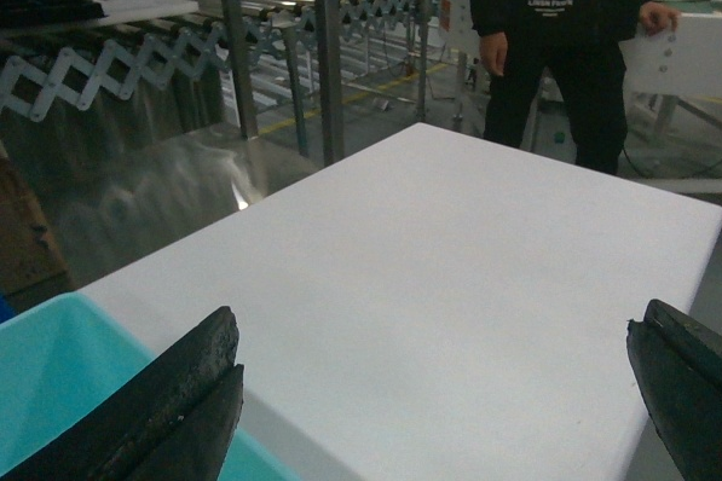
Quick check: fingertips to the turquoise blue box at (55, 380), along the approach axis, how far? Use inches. 6.1 inches
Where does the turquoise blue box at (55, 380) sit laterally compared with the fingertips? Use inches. left: 9.6 inches
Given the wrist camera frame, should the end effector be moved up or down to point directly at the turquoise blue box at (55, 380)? down
